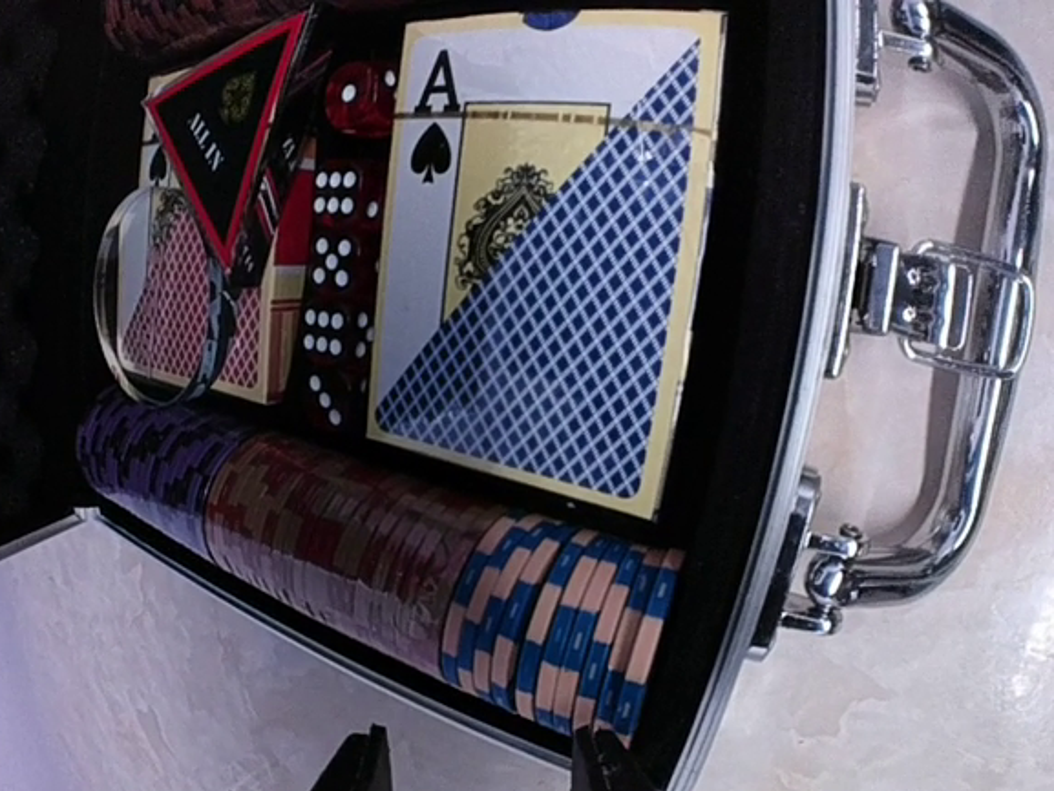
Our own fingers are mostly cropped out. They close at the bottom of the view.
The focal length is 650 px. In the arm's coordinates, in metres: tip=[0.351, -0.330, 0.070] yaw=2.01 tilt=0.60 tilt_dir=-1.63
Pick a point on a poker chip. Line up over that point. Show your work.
Poker chip: at (548, 537)
Where the gripper would land: (528, 706)
Gap right in the image ≈ -0.003 m
Gap up in the image ≈ 0.028 m
Image right, in the arm's axes = (cos(yaw), sin(yaw)) = (cos(2.01), sin(2.01)) = (-0.425, 0.905)
Image up, in the arm's axes = (-sin(yaw), cos(yaw)) = (-0.905, -0.425)
Move = gap right * image right + gap up * image up = -0.003 * (-0.425, 0.905) + 0.028 * (-0.905, -0.425) = (-0.024, -0.015) m
Goal = tip + move = (0.351, -0.330) + (-0.024, -0.015) = (0.327, -0.345) m
Distance to move = sqrt((-0.024)^2 + (-0.015)^2) = 0.028 m
Lined up before moving (within 0.02 m)? 0.028 >= 0.02, so no
